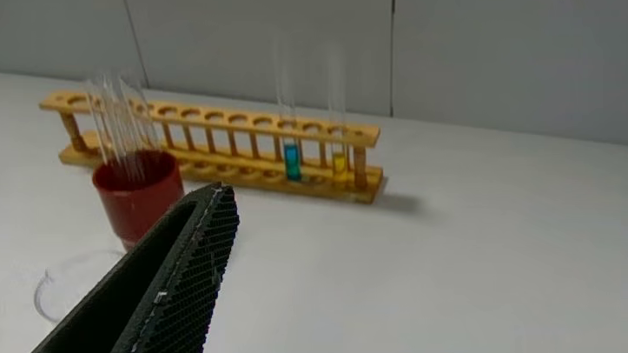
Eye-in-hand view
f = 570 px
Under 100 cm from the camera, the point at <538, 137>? Yes.
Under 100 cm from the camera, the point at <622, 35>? Yes.
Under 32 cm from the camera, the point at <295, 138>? No.
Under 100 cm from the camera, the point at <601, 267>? Yes.
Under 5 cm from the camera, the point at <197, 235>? No.
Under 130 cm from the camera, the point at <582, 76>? Yes.
